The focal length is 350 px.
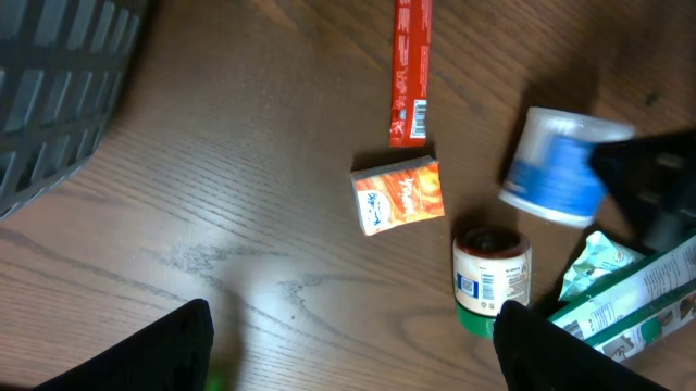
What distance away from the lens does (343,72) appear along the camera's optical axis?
29.0cm

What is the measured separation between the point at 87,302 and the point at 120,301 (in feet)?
0.087

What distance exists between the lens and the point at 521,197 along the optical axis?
0.296 meters

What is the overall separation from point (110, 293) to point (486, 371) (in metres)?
0.403

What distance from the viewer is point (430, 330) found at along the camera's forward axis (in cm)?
37.9

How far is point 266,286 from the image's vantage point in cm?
33.3

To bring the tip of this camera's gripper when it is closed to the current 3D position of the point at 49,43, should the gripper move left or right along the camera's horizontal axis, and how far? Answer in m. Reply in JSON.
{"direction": "left", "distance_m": 0.126}

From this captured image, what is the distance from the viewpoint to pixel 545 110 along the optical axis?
28.3cm

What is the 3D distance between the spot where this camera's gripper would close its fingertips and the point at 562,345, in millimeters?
50

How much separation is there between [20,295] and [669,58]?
2.061 feet

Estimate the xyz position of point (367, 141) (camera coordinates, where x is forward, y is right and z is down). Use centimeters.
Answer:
(31.0, 1.4, -4.8)

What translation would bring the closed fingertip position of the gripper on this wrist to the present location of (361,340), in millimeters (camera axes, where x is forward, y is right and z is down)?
(273, 12, 117)

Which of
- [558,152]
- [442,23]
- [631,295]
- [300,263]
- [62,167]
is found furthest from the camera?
[631,295]

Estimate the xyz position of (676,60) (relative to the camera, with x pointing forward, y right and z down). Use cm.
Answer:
(33.9, 31.6, -13.2)

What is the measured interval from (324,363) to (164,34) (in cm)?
33.5

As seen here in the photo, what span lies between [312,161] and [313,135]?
23 mm

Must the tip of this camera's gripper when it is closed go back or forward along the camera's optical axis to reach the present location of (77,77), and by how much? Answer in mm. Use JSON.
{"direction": "forward", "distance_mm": 88}

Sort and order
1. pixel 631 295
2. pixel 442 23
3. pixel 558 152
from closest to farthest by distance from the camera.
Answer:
pixel 558 152, pixel 442 23, pixel 631 295

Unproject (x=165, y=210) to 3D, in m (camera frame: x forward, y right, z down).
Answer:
(0.298, -0.157, 0.012)

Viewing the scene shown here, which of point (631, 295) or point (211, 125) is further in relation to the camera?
point (631, 295)

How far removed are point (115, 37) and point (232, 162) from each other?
11.6 cm

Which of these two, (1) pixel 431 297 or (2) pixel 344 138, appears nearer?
(2) pixel 344 138

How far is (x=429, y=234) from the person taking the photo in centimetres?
34.6

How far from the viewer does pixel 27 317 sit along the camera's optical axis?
303 millimetres

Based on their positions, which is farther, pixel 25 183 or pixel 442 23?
pixel 442 23

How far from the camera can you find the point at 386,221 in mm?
301

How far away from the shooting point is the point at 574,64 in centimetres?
32.2
